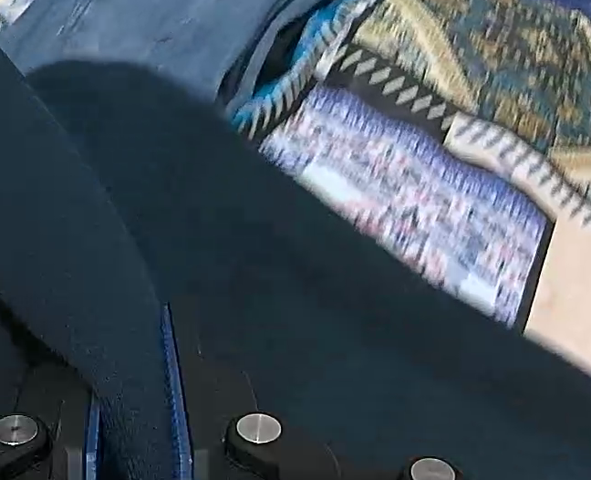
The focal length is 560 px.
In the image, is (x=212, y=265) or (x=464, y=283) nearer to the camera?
(x=212, y=265)

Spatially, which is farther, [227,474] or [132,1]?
[132,1]

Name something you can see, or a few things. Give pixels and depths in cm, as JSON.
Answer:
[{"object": "dark teal pants", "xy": [233, 273], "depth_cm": 19.9}]

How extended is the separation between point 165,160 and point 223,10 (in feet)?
0.421

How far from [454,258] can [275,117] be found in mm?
121

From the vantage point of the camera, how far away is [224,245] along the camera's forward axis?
206 millimetres

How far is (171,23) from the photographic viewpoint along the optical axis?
32.7 cm

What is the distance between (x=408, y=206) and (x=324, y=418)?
14.6 cm

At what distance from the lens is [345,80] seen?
32.4 centimetres

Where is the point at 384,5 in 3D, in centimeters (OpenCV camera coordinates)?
(6.7, -15.3, 35.8)

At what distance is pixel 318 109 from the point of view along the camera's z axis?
317 millimetres

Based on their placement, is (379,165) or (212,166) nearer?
(212,166)

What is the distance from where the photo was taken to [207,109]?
0.805 feet

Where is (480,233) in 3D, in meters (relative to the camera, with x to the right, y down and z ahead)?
(0.100, -0.002, 0.292)

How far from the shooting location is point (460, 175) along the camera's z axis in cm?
30.9

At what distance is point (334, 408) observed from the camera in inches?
6.97

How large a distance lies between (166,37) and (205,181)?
12.9cm

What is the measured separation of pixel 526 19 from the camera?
1.209 feet
